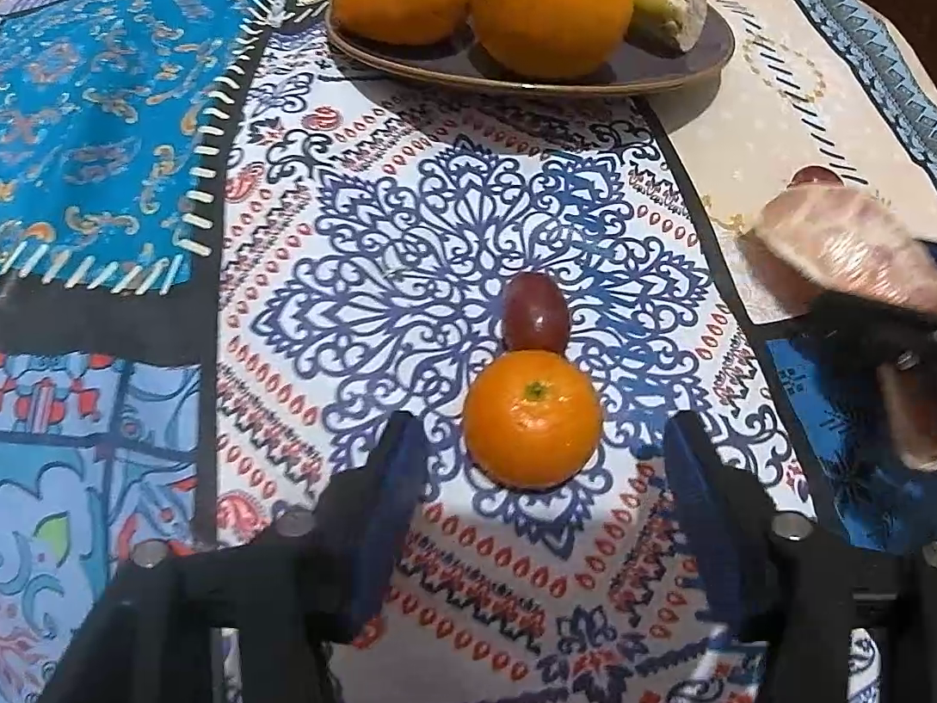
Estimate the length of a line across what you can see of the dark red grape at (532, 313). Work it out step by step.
Physical size ≈ 1.9 cm
Edge pixels: (502, 313), (570, 313)
Size in pixels = 570 - 502 = 68 px
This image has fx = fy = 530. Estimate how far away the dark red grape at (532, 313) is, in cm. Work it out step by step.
Depth = focal length * physical size / size in pixels = 530 * 1.9 / 68 = 14.8 cm
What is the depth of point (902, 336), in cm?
12.0
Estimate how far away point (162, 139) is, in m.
0.168
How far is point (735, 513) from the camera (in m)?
0.080
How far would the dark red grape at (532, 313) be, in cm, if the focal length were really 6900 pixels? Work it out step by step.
Depth = focal length * physical size / size in pixels = 6900 * 1.9 / 68 = 192.8 cm
